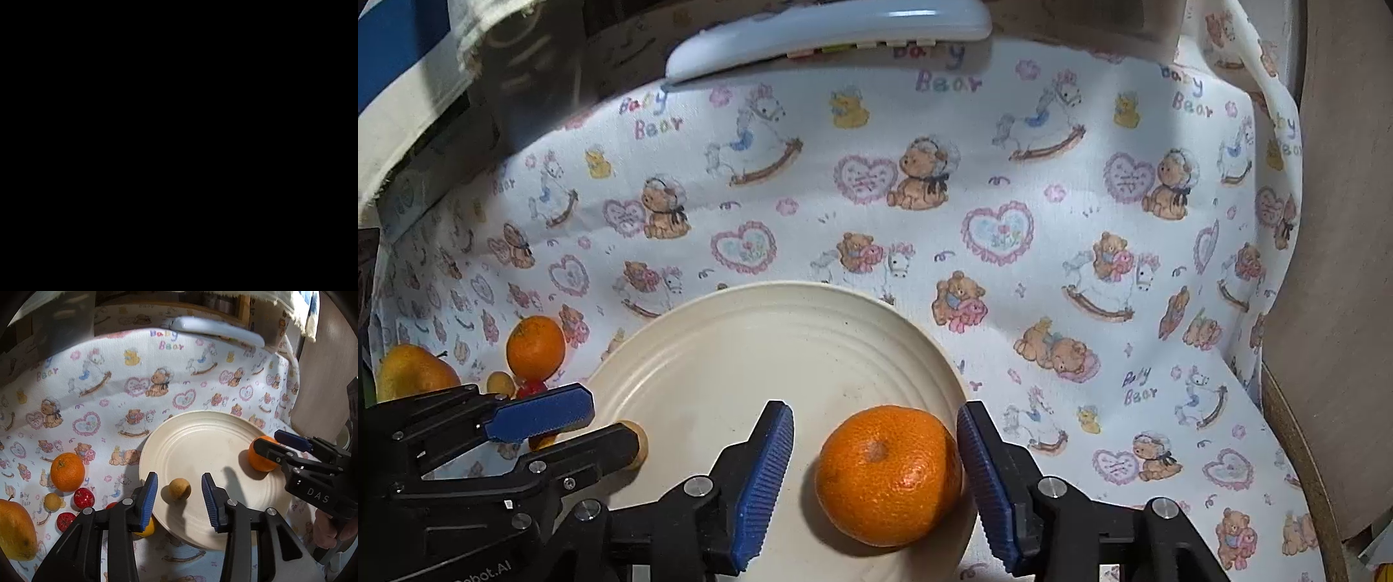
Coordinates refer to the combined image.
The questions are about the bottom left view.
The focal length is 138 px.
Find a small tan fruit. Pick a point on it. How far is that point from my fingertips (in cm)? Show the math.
Where the fingertips would meet: pixel (178, 476), depth: about 13.1 cm
Small tan fruit: pixel (179, 489), depth: about 12.8 cm
Ahead = object depth - fingertip depth = 12.8 - 13.1 = -0.3 cm
Right of the fingertips: about 0.2 cm
Down from the fingertips: about 1.2 cm
Straight-line distance = sqrt(ahead^2 + right^2 + down^2) = sqrt((-0.3)^2 + 0.2^2 + 1.2^2) = 1.3 cm
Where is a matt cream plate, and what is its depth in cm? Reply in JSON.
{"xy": [201, 434], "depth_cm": 20.1}
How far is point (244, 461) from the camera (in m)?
0.179
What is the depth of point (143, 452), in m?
0.149
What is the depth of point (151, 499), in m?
0.089
